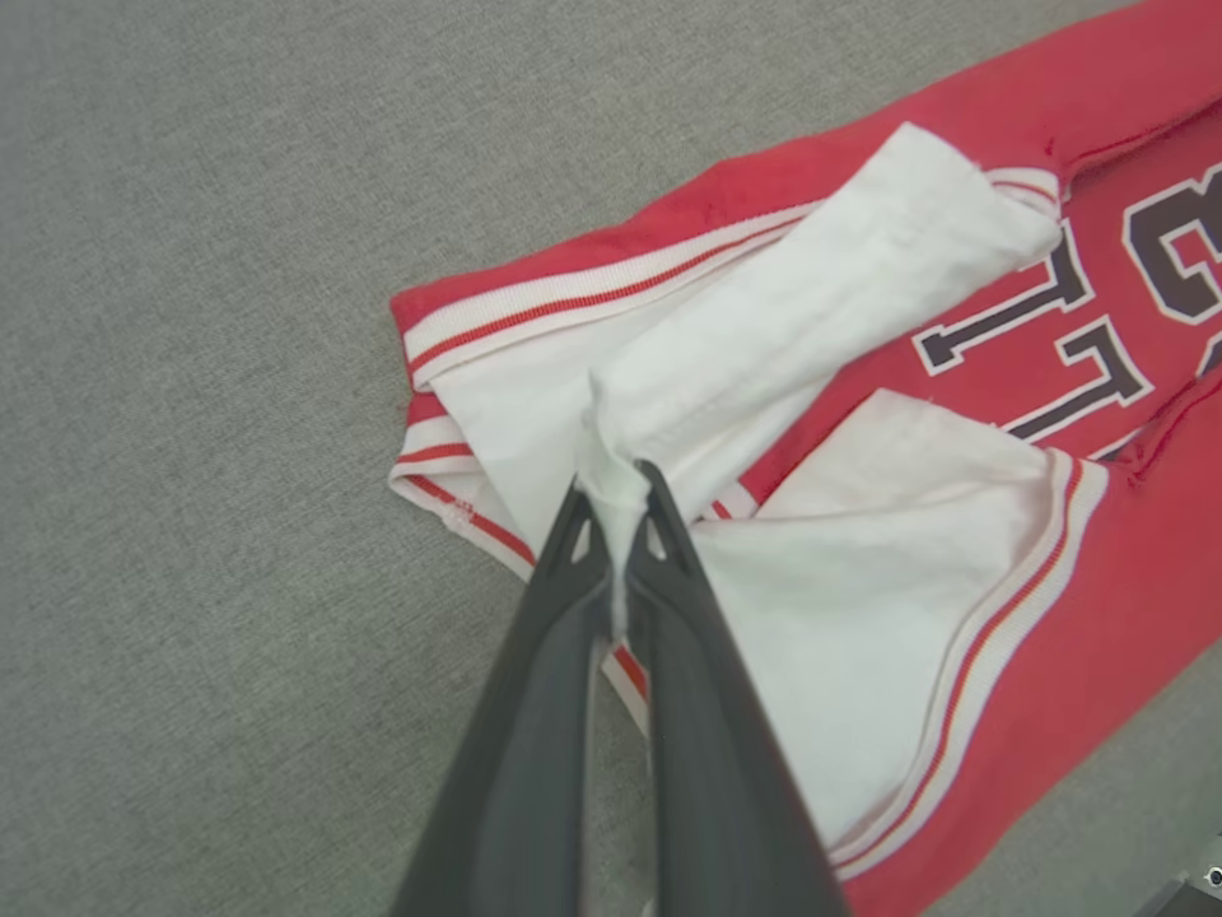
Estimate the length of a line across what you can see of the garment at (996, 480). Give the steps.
Physical size ≈ 18.8 cm
Endpoints: (852, 124), (1102, 739)
Size in the image = sqrt((1102 - 852)^2 + (739 - 124)^2) = 664 px
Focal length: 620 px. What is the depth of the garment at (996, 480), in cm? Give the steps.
Depth = focal length * physical size / size in the image = 620 * 18.8 / 664 = 17.6 cm
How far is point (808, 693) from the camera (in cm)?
15.1
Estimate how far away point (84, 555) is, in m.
0.167
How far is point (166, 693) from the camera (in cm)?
16.1
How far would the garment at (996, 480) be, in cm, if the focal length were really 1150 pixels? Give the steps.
Depth = focal length * physical size / size in the image = 1150 * 18.8 / 664 = 32.6 cm
